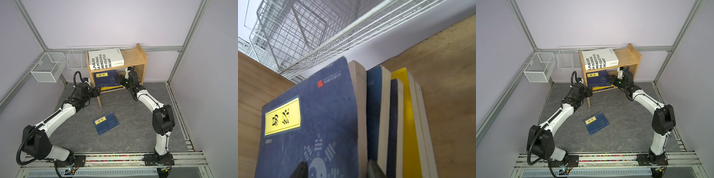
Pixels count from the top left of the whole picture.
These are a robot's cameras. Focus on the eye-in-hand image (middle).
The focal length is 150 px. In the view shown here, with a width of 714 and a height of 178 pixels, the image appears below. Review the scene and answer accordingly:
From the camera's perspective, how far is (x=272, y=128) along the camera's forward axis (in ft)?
0.572

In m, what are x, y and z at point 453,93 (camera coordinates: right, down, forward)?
(0.081, 0.003, 0.140)

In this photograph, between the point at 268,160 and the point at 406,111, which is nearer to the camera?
the point at 406,111

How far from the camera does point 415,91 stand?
146mm

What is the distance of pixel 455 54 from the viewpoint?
0.506ft

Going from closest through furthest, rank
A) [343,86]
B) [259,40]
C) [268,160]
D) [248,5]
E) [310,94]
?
[343,86] < [310,94] < [268,160] < [248,5] < [259,40]

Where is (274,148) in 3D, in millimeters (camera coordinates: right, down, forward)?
(-96, 66, 162)

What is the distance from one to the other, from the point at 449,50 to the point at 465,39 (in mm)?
15

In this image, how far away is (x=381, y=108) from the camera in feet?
0.383

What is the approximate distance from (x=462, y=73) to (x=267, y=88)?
0.838 ft

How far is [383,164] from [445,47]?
0.128 metres

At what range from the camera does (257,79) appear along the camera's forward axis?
21.9cm

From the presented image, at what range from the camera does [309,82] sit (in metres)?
0.136

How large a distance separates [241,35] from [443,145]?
1.853ft

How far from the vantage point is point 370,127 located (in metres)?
0.112

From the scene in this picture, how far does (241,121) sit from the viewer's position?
197 mm

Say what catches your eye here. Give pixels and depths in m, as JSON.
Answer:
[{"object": "navy book", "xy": [311, 118], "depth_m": 0.125}, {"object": "yellow book", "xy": [409, 141], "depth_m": 0.115}]

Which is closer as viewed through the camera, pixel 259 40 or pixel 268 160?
pixel 268 160
